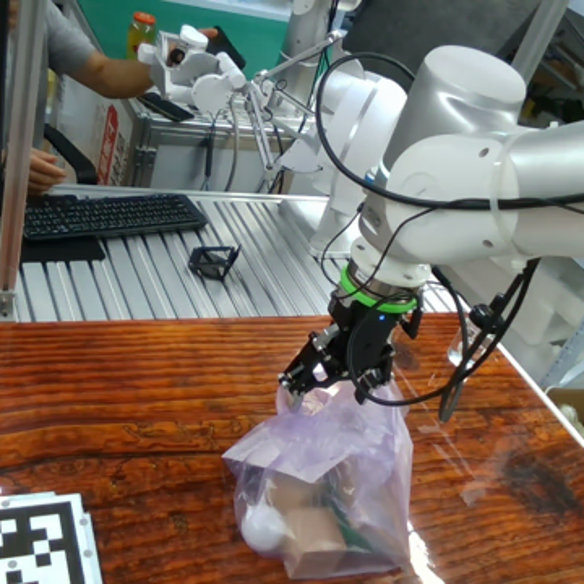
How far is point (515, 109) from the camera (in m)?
0.61
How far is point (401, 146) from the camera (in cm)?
69.8
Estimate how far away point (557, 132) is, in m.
0.49
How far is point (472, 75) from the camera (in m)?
0.63
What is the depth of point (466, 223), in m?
0.53
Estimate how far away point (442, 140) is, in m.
0.54
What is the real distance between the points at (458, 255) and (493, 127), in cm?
12.3
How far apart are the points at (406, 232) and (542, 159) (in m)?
0.12
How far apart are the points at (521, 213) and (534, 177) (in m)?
0.03
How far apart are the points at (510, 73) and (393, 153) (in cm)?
13.0
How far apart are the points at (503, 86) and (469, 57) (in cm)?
3.8
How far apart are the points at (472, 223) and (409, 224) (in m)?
0.06
